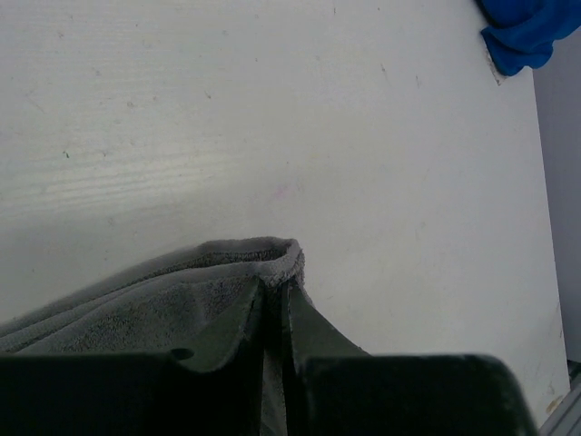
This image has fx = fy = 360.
From the viewpoint of this photo, the spot at pixel 375,205 is 28 cm away.
The spot at pixel 162,124 has a depth from the camera of 19 cm.
The distance from the camera to the spot at pixel 59,284 is 17 cm.
